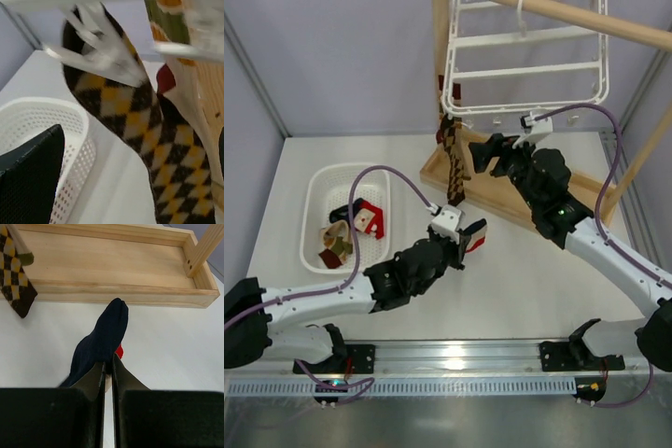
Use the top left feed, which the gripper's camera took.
From the cream striped sock located at <215, 90>, how far is the argyle sock located at <154, 147>? -> I'd say 8.7 inches.
From pixel <42, 197>, how far is pixel <86, 43>? -> I'd say 3.8 inches.
From pixel <209, 183>, how far is pixel <108, 211>? -> I'd say 8.3 inches.
